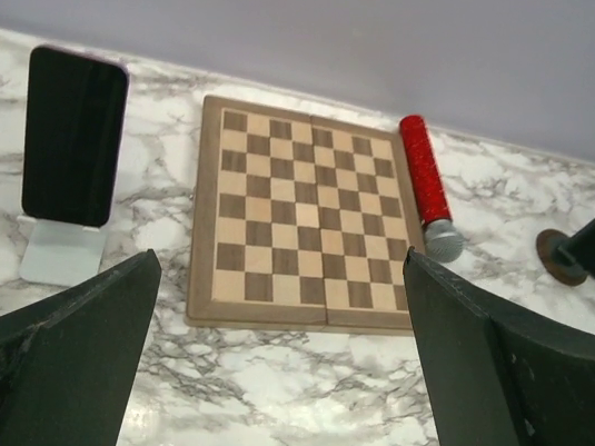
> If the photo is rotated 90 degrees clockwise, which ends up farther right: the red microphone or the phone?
the phone
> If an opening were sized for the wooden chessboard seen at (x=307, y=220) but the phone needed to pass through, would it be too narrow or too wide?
too wide
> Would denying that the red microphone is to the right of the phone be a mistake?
yes
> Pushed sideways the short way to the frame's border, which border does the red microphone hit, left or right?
right
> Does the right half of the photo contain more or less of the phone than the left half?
less
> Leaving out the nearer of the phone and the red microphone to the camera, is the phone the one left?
no
